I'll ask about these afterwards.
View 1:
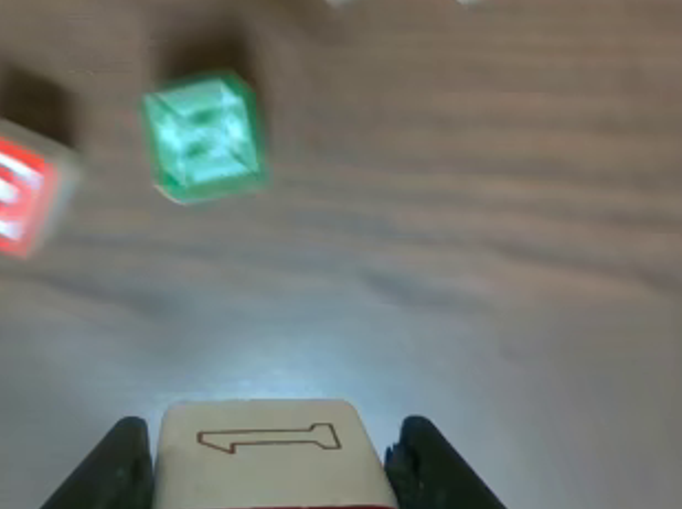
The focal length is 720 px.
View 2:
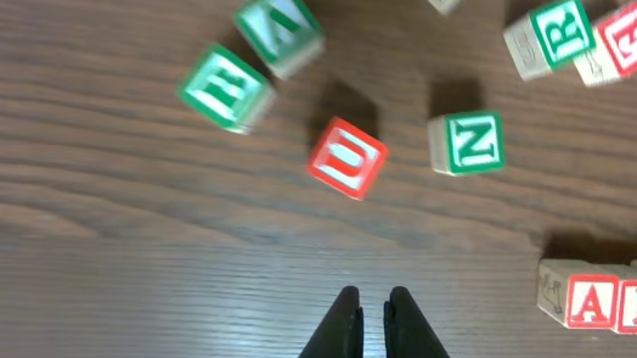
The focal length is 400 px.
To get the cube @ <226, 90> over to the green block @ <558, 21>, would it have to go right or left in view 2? right
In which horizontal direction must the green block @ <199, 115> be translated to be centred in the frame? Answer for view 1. right
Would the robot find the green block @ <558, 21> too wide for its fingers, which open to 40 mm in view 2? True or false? False
